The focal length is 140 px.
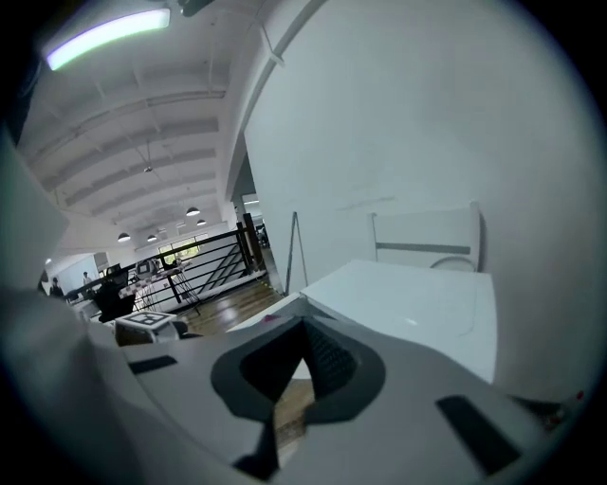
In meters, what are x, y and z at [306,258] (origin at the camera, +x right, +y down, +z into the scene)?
(0.010, 0.099, 1.021)

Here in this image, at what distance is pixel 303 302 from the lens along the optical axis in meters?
0.40

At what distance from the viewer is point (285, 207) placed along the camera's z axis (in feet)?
3.54

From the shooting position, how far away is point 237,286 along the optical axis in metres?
2.67

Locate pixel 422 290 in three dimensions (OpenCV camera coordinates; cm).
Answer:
(25.6, 10.1, 25.6)

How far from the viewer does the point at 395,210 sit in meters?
0.43

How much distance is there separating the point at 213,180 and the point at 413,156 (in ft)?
19.74

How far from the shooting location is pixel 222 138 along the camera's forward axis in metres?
2.26

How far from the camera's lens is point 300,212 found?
36.34 inches

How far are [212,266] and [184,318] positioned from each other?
1.12 metres

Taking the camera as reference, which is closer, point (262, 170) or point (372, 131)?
point (372, 131)

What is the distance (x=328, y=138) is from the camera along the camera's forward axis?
56.0cm

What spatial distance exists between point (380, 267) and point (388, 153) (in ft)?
1.23

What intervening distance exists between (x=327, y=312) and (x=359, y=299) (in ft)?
0.27

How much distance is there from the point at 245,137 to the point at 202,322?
8.545 feet

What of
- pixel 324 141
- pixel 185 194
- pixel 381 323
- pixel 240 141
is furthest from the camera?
pixel 185 194

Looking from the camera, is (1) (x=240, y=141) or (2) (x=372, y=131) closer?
(2) (x=372, y=131)

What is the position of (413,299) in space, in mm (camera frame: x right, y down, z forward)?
(220, 113, 240)

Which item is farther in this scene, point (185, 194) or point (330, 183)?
point (185, 194)

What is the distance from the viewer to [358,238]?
60.3cm

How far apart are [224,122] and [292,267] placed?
281.0 centimetres

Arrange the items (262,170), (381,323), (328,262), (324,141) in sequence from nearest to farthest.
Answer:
1. (381,323)
2. (324,141)
3. (328,262)
4. (262,170)

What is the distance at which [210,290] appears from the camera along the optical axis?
2534mm
